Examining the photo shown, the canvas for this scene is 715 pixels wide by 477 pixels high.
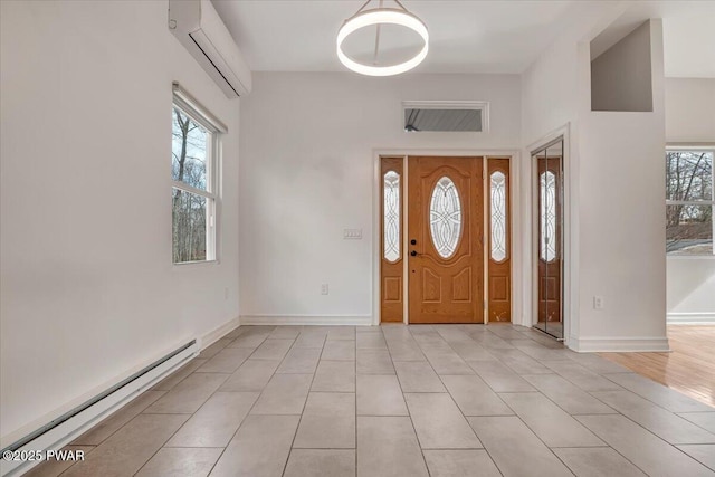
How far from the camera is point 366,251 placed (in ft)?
15.0

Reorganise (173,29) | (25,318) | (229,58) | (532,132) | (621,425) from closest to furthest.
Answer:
(25,318)
(621,425)
(173,29)
(229,58)
(532,132)

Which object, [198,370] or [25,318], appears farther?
[198,370]

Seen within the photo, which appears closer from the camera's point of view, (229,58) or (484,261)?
(229,58)

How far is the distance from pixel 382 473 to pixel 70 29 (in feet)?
8.41

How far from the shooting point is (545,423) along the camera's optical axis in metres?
2.03

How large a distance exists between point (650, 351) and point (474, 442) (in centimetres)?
268

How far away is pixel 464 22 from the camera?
141 inches

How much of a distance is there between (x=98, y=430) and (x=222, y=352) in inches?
57.7

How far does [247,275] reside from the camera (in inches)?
180

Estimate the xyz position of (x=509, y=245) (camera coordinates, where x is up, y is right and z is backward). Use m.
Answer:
(-0.09, 1.94, -4.72)

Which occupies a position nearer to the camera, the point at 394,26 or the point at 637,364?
the point at 637,364

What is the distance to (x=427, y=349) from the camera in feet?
11.6

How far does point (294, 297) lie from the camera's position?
4574 millimetres

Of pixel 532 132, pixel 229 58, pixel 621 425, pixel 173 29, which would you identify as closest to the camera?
pixel 621 425

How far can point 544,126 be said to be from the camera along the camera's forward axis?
13.4 feet

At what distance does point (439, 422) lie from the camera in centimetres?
204

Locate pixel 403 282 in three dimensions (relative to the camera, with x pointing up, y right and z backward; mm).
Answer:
(-552, 587, -4699)

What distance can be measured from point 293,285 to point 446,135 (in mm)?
2668

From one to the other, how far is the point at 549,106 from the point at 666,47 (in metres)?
1.52

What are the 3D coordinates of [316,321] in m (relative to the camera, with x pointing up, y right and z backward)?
(-1.02, -0.50, -4.57)

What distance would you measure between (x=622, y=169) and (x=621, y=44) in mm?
1489

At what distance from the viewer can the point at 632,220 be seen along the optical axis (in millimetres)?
3465
